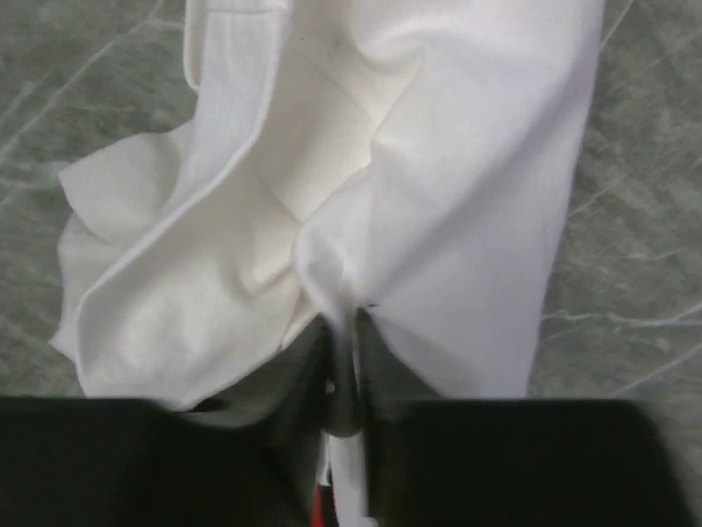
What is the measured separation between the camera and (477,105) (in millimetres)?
136

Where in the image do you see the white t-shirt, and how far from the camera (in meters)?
(467, 163), 0.136 meters

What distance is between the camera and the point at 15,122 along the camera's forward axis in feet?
0.80

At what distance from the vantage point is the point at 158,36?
22.9cm

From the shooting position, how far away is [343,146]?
0.17 metres

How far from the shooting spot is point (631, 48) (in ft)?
0.68

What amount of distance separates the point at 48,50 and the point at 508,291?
0.836 ft

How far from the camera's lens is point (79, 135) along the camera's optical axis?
0.24 meters

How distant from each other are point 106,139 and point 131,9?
65 mm

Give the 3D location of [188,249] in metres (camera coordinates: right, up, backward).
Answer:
(-0.056, 0.005, -0.158)

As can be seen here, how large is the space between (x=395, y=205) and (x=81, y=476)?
0.12 metres

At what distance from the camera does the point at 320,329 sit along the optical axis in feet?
0.41

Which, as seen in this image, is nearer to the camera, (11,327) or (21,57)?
(21,57)

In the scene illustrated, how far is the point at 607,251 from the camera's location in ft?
0.74

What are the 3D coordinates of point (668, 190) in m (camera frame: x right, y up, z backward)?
(0.155, 0.036, -0.218)

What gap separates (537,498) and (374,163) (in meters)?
0.12

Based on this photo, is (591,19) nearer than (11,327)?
Yes

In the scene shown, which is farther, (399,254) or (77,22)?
(77,22)
